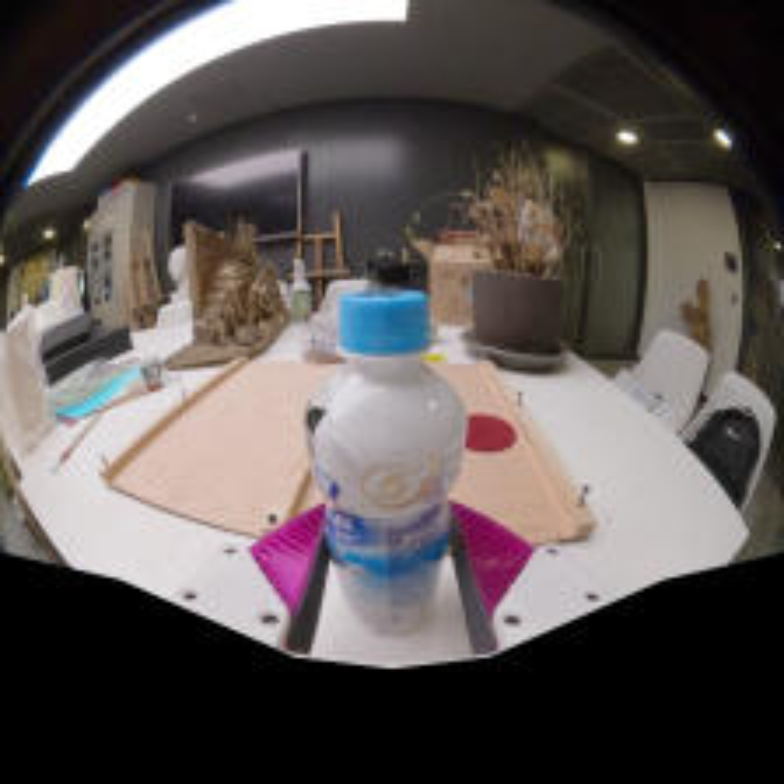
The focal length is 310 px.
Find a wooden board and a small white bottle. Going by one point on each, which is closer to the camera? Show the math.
Wooden board: at (232, 456), depth ~ 33.6 cm
Small white bottle: at (386, 435), depth ~ 8.6 cm
Comparison: 8.6 < 33.6
Closer to the camera: small white bottle
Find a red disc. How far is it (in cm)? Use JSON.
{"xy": [484, 435], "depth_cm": 38.5}
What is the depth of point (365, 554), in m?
0.10
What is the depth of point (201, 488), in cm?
27.6
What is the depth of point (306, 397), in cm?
49.6
